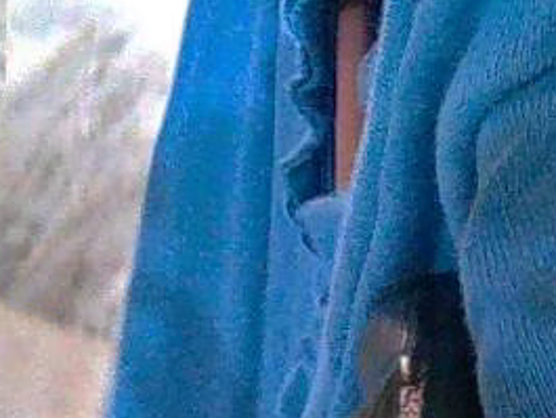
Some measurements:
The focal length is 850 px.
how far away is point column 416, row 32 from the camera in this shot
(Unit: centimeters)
Approx. 8.3 centimeters
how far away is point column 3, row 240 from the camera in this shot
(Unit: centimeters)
Approx. 116.9 centimeters
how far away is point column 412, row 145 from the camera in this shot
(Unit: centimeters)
Approx. 8.5 centimeters
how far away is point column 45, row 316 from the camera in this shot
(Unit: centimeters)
Approx. 106.2 centimeters
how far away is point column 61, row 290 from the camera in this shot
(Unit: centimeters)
Approx. 108.9 centimeters
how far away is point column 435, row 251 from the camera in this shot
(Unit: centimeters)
Approx. 8.8 centimeters
